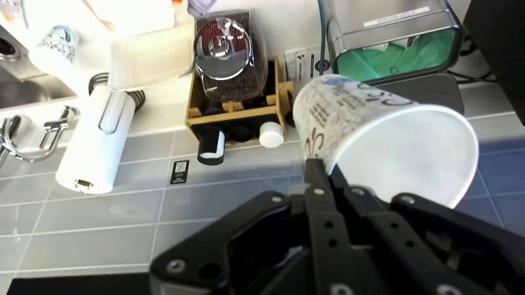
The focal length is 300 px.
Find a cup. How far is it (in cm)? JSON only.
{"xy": [51, 55], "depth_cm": 68.4}
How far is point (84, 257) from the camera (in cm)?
78.3
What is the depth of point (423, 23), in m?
0.58
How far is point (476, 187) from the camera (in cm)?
67.6
